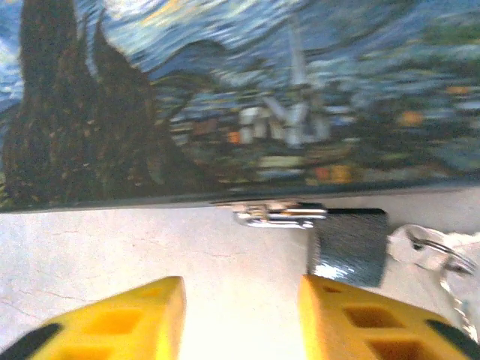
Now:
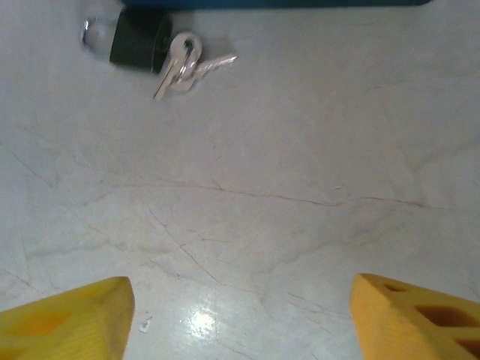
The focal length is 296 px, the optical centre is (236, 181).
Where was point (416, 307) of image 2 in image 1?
on the gripper
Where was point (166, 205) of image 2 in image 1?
out of view
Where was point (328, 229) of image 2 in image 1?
out of view
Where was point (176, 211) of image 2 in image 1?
out of view
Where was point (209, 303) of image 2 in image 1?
out of view
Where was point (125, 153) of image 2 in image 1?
hidden
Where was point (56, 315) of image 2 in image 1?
on the gripper
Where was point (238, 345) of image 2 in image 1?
out of view
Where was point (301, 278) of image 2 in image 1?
out of view
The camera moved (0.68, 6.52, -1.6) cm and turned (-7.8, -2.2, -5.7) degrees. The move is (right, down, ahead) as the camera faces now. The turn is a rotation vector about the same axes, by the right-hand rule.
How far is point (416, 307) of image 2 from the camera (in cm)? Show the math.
Match in image 1: it moves with the camera, so can't triangulate
Depth by eye ~ 6.9 cm
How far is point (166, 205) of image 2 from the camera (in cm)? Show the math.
Match in image 1: out of view, so can't triangulate
Depth by eye ~ 16.8 cm
